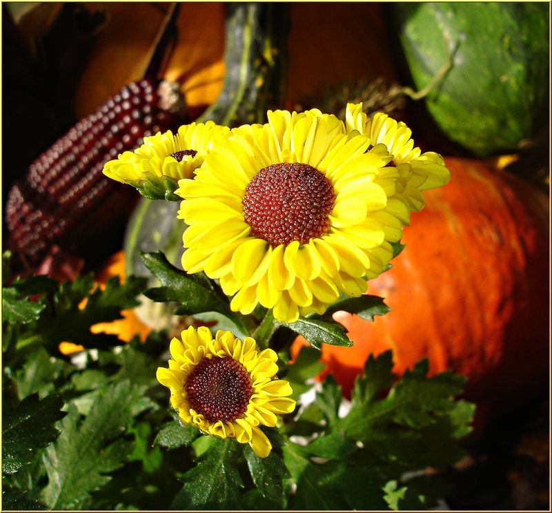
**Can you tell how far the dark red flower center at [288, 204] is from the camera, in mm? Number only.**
230

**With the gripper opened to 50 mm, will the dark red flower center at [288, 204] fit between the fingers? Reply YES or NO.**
YES

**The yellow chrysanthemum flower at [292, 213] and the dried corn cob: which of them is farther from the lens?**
dried corn cob

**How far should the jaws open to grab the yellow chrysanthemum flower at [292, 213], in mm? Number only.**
56

